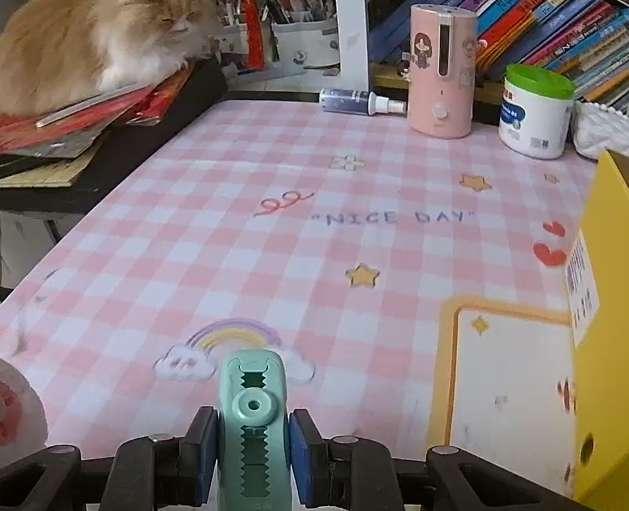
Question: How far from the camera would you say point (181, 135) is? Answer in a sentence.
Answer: That's 58.9 centimeters.

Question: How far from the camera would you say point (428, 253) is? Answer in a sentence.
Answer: That's 37.6 centimeters.

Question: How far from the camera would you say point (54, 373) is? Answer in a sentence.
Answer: That's 28.1 centimeters.

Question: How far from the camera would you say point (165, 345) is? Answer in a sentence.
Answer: That's 30.3 centimeters.

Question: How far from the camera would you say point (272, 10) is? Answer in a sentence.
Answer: That's 74.8 centimeters.

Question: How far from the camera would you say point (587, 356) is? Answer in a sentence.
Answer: That's 25.9 centimeters.

